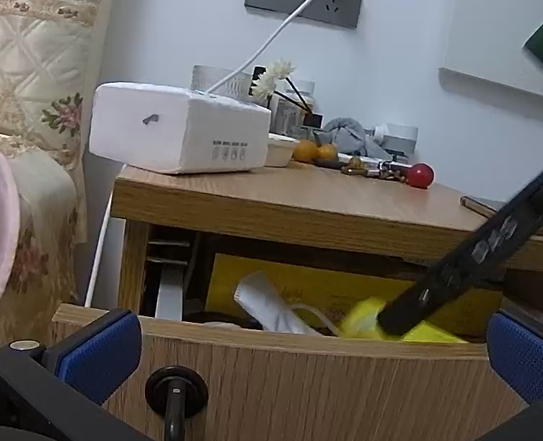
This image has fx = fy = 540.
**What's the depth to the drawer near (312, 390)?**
20 cm

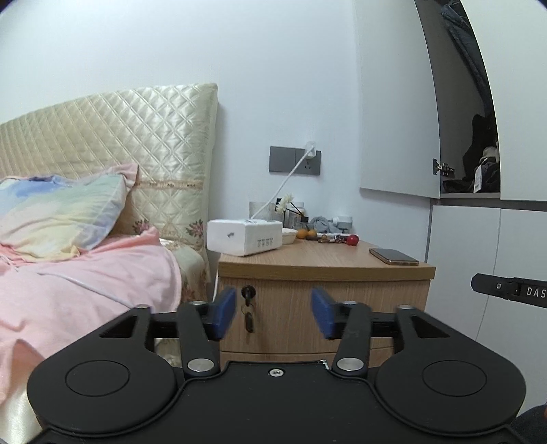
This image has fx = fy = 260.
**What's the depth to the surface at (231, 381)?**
5 cm

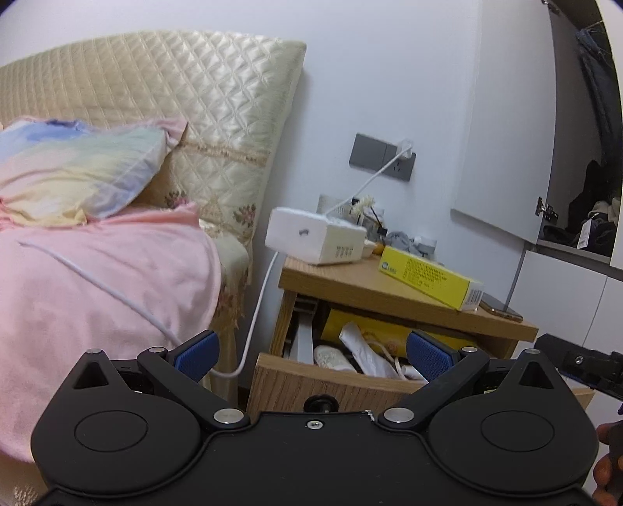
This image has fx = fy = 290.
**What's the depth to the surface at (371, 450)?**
5 cm

